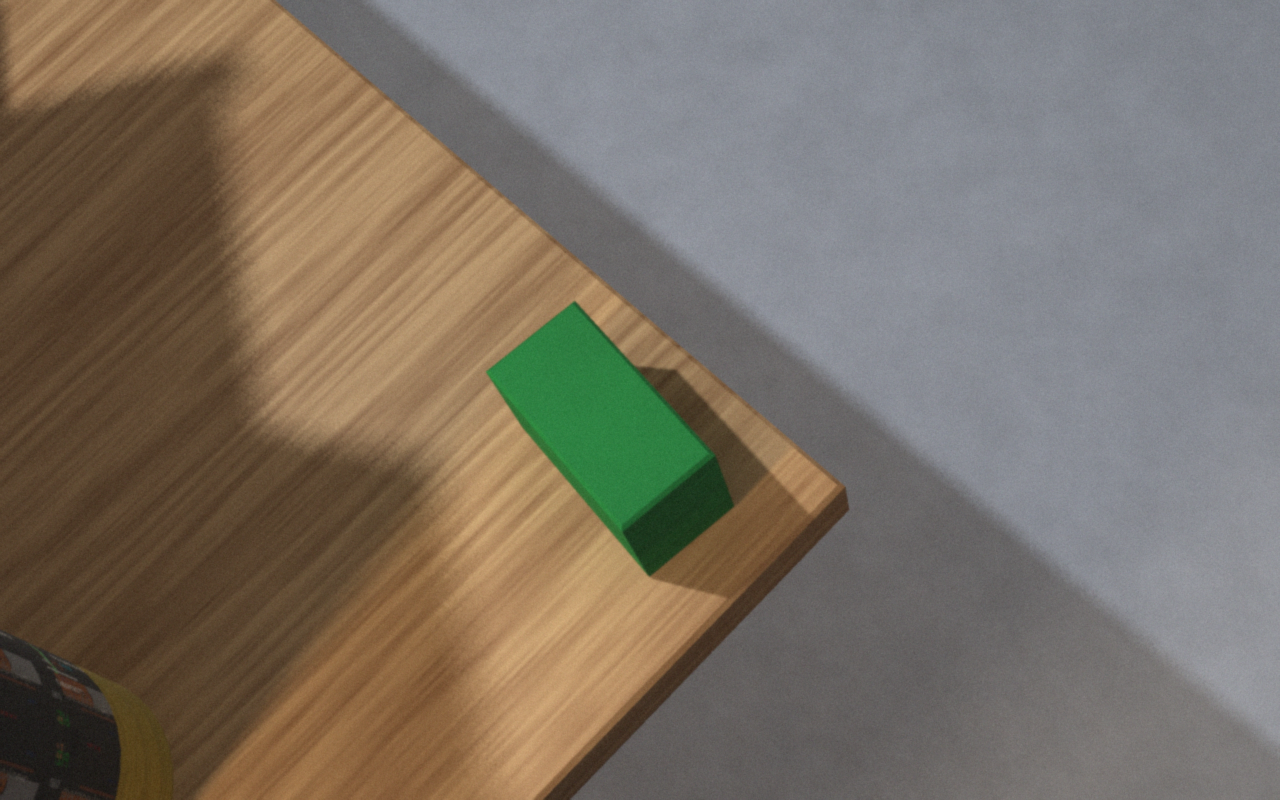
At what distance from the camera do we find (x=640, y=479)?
516 millimetres

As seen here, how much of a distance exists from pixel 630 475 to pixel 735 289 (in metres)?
1.043

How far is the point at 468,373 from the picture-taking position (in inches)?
23.76

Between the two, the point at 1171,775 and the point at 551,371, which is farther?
the point at 1171,775

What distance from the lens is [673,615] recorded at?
0.554m

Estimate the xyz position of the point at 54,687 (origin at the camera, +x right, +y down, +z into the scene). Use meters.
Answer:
(-0.182, 0.089, 0.498)

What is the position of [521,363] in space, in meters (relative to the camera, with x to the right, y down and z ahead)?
(-0.040, -0.012, 0.539)

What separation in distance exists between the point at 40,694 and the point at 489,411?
18.8 centimetres

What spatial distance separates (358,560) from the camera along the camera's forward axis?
58.2 cm

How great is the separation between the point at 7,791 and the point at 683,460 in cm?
22.4

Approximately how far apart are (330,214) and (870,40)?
42.88 inches

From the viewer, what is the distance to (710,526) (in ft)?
1.845

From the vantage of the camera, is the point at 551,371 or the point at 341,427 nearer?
the point at 551,371

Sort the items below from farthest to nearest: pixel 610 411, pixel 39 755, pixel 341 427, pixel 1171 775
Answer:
pixel 1171 775 > pixel 341 427 > pixel 610 411 > pixel 39 755

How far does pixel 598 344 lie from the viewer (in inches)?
21.14

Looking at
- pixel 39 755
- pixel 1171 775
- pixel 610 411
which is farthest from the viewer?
pixel 1171 775

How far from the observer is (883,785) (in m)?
1.347

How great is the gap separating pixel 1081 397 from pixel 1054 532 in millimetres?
131

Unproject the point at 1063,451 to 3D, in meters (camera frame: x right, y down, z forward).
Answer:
(0.378, 0.046, 1.430)

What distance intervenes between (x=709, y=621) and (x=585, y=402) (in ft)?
0.293

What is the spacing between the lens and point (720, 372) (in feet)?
4.976

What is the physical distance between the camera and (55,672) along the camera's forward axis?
50.8cm

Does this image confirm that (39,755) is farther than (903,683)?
No
